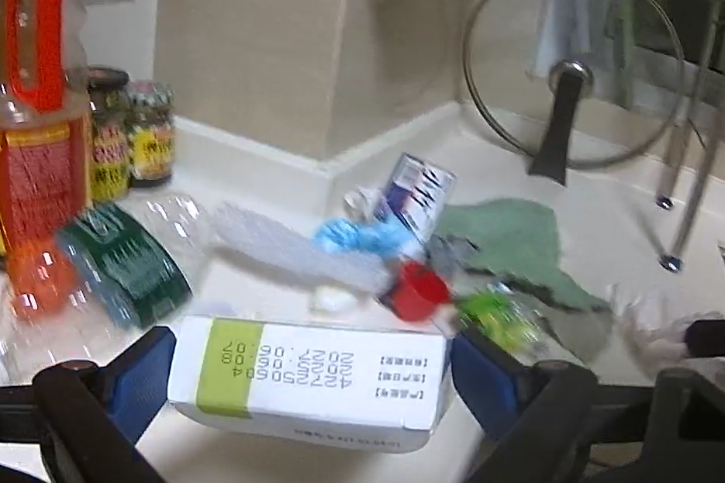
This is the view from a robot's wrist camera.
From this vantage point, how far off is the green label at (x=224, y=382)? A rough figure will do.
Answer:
13 centimetres
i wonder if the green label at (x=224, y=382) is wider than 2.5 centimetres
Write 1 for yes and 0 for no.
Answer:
0
